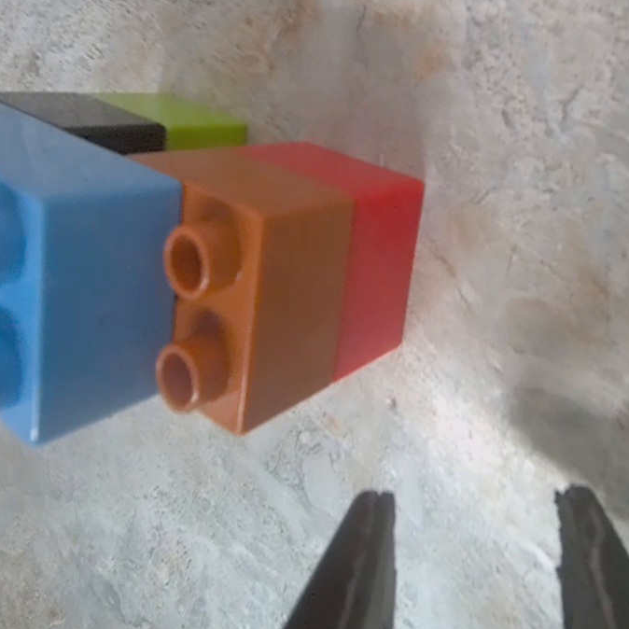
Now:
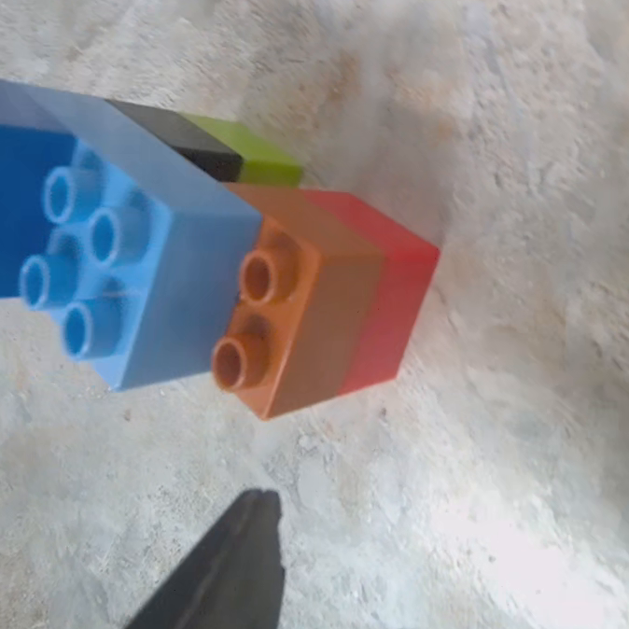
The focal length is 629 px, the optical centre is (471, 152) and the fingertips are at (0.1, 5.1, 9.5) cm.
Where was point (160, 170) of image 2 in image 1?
[30, 156]
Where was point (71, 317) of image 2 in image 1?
out of view
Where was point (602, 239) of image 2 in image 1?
out of view
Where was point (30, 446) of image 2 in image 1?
[14, 446]
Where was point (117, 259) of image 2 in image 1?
out of view
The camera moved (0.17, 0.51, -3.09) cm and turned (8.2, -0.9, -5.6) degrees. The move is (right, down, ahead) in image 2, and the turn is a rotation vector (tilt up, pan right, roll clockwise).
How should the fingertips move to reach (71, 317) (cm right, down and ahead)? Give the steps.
Match in image 1: out of view, so can't triangulate
Depth by eye ≈ 10.7 cm
Right of the camera ≈ -6.8 cm
Down from the camera ≈ 2.6 cm
Offset = (right, down, depth) - fingertips = (-6.8, 2.6, 10.7) - (0.1, 5.1, 9.5) = (-6.9, -2.5, 1.2) cm
Would closing now pinch that exact spot? no
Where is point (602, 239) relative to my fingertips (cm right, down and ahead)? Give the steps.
Match in image 1: out of view, so can't triangulate
Depth by eye ≈ 12.6 cm
Right of the camera = (x - centre x) · depth / focal length = (602 - 471) · 12.6 / 629 = 2.6 cm
Down from the camera = (y - centre y) · depth / focal length = (239 - 152) · 12.6 / 629 = 1.7 cm
Offset = (right, down, depth) - fingertips = (2.6, 1.7, 12.6) - (0.1, 5.1, 9.5) = (2.5, -3.4, 3.1) cm
Would closing now pinch that exact spot? no
